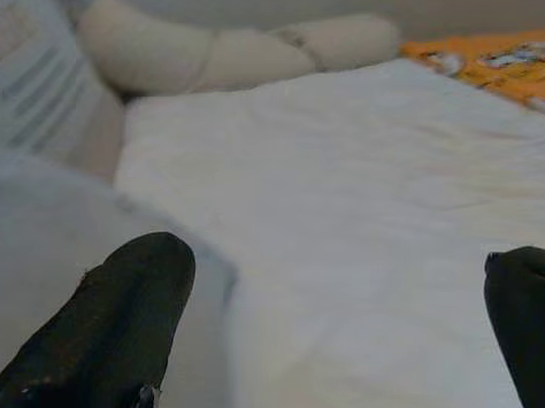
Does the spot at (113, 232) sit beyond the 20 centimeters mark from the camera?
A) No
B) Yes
B
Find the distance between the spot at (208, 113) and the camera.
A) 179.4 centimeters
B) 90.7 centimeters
B
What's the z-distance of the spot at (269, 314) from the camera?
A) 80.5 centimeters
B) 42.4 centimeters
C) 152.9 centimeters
B
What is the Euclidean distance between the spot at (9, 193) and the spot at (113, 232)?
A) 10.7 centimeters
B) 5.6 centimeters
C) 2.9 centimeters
B
